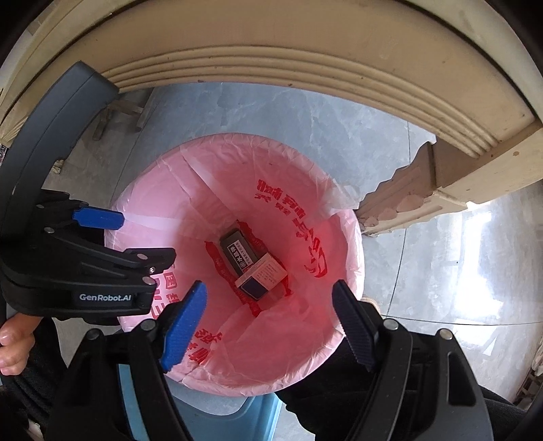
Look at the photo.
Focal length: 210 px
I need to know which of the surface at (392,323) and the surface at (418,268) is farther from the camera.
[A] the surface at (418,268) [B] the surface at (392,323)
A
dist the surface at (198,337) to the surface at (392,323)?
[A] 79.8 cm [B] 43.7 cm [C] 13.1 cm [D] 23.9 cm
D
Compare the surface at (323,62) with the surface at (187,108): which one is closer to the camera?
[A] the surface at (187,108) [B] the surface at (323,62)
B
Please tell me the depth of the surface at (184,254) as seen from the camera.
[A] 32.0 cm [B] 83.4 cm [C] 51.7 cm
A
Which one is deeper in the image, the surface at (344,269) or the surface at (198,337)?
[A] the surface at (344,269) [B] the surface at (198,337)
B
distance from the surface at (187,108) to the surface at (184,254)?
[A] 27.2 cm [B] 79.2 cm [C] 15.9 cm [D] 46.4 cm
D
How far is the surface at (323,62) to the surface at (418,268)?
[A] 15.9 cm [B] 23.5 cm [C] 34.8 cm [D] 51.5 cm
D
